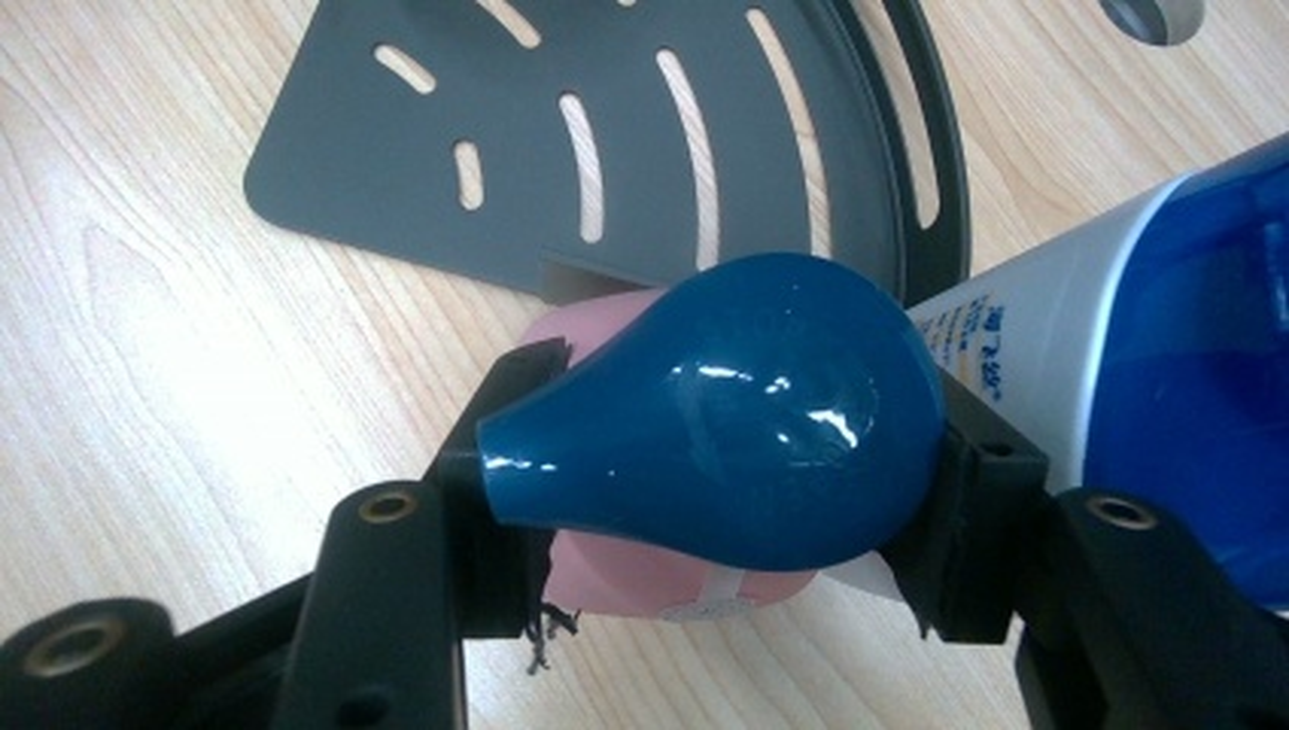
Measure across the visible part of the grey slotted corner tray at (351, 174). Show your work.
Real size ≈ 22.1 cm
Edges: (256, 152), (959, 152)
Size in pixels = 959 − 256 = 703 px
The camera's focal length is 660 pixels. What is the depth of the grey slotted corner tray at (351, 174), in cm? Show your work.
Distance from the camera = focal length × real size / size in pixels = 660 × 22.1 / 703 = 20.7 cm
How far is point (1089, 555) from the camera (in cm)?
6.2
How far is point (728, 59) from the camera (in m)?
0.240
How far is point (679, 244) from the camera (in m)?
0.223
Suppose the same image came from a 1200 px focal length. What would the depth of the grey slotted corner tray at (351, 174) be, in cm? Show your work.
Distance from the camera = focal length × real size / size in pixels = 1200 × 22.1 / 703 = 37.7 cm
